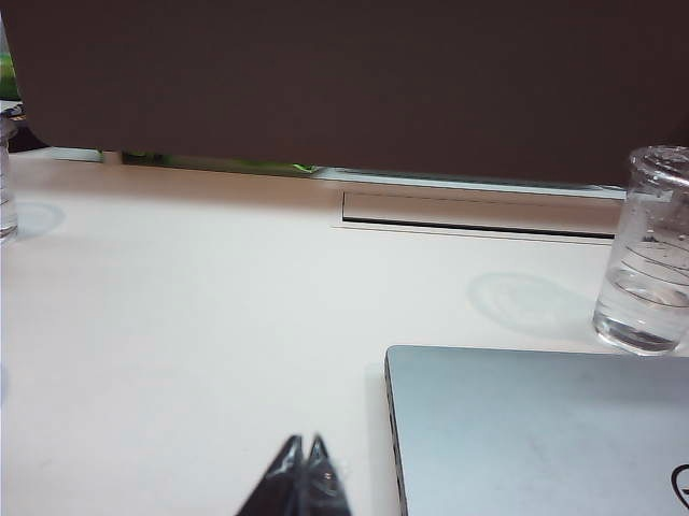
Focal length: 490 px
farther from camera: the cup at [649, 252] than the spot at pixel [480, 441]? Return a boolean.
true

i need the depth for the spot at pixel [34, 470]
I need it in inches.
10.1 inches.

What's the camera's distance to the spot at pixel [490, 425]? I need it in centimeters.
28.1 centimeters from the camera.

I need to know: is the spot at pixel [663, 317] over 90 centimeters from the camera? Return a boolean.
false

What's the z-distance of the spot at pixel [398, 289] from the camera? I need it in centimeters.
Its depth is about 44.2 centimeters.

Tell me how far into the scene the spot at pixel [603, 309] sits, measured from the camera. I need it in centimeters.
About 39.7 centimeters.

